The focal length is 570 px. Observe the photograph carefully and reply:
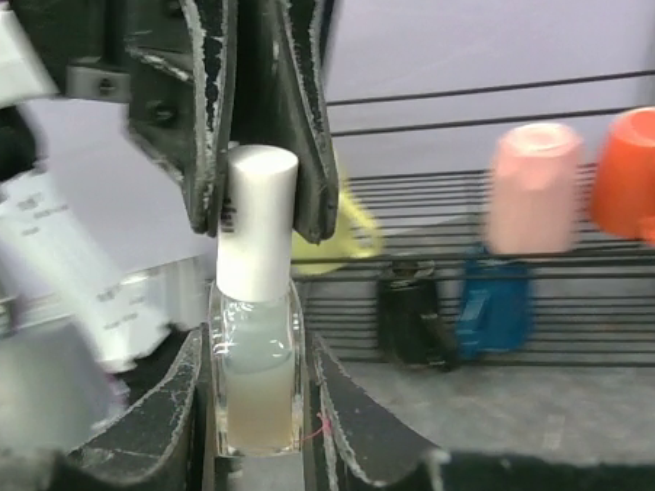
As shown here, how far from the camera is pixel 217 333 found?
120 millimetres

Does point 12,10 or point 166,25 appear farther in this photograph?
point 12,10

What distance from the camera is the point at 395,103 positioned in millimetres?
808

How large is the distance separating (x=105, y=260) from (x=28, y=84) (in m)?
0.227

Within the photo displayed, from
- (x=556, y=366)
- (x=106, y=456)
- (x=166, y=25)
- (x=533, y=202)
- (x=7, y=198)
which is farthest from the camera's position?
(x=556, y=366)

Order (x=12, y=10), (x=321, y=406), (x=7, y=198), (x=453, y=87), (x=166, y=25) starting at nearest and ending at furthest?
1. (x=321, y=406)
2. (x=166, y=25)
3. (x=12, y=10)
4. (x=7, y=198)
5. (x=453, y=87)

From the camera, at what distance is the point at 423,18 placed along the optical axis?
29.37 inches

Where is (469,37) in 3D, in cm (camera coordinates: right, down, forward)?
(18.6, -27.4, 77.9)

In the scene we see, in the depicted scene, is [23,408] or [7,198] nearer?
[7,198]

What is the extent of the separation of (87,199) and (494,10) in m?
0.598

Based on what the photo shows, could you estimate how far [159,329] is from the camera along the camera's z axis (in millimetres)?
529

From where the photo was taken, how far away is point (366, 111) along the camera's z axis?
802 mm

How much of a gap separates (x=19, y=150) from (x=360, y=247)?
32.7 centimetres

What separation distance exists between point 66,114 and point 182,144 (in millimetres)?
627

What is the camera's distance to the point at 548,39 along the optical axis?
81.3cm

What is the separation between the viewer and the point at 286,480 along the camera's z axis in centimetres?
56.5

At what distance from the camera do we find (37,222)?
46.6 centimetres

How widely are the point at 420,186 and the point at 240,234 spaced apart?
2.628 feet

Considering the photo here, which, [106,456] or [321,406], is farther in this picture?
[321,406]

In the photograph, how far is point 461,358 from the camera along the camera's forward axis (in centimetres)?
63.1

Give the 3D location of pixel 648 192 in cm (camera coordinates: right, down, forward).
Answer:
(28.4, -4.7, 53.3)

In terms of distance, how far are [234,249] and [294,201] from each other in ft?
0.065

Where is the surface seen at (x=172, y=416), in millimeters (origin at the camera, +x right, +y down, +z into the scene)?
(-25, 27, 87)
